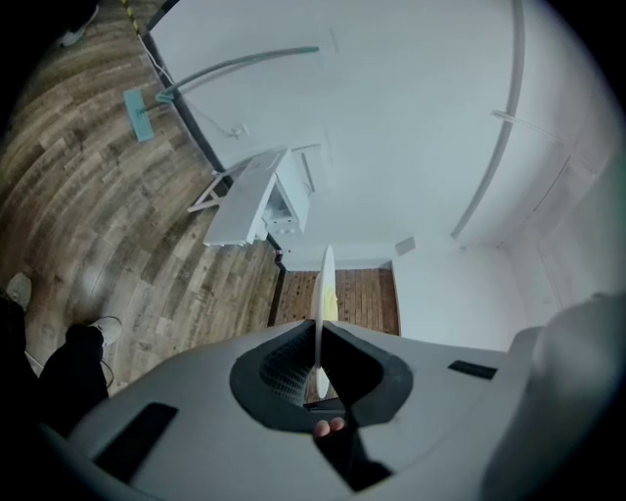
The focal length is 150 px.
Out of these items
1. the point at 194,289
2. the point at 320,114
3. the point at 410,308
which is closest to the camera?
the point at 320,114

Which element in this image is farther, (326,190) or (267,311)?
(267,311)

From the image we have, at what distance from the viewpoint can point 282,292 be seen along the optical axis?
176.5 cm

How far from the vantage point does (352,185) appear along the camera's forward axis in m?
1.000

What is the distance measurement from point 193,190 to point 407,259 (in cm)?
199.7

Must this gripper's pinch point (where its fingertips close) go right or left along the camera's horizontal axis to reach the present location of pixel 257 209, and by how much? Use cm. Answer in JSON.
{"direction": "left", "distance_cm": 20.5}

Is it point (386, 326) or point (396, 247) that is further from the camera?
point (396, 247)

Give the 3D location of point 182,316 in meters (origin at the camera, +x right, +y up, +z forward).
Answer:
(-0.832, -0.425, 0.698)

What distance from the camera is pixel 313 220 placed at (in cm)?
134.6

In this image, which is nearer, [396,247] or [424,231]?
[424,231]

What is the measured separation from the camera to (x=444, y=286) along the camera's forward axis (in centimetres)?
117.7

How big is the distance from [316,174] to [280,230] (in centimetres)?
44.5

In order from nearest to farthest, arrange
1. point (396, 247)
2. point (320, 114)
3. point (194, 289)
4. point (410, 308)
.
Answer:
point (320, 114) < point (194, 289) < point (410, 308) < point (396, 247)

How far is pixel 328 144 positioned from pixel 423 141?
0.582m

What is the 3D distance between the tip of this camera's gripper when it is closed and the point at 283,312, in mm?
1693

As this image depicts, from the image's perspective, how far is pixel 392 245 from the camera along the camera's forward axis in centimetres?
151.9

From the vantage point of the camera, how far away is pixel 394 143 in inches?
27.75

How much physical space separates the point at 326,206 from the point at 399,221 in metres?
0.684

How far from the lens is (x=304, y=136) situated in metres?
0.749

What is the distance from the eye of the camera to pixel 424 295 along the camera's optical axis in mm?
1204

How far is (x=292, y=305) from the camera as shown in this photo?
5.366ft

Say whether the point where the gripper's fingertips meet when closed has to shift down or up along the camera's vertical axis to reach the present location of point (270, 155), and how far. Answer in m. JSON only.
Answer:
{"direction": "up", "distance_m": 0.582}

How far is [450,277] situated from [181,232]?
2.324 meters

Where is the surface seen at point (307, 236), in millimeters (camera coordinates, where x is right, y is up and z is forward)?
(-73, 139, 1557)

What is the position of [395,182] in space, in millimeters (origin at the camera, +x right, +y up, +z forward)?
(577, 476, 921)

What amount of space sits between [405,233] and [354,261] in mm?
611

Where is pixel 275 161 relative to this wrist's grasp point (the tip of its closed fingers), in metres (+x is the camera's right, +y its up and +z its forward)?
(-0.201, 0.486, 0.546)
